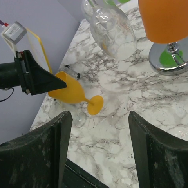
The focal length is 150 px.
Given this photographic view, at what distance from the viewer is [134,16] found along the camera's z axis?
60.8 cm

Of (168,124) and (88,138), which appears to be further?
(88,138)

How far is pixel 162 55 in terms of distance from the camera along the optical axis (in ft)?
1.356

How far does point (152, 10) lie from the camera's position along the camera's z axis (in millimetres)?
197

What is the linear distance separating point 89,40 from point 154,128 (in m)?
0.741

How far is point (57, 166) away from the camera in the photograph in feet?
0.350

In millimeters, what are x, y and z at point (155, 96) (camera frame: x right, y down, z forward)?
(165, 6, 400)

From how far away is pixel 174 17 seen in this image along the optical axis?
7.60 inches

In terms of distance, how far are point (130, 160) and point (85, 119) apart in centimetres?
22.3

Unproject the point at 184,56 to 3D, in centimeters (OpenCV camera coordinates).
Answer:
(22.8, -9.5, 36.9)

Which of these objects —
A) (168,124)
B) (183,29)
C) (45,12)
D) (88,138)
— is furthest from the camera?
(45,12)

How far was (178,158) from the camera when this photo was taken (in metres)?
0.045

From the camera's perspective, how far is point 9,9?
0.742 m

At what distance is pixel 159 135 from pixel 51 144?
6.4 cm

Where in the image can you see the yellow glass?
[73,94]

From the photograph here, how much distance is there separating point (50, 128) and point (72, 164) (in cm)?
45.1

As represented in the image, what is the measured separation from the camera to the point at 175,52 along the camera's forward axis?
15.30 inches

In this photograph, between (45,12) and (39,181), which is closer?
(39,181)
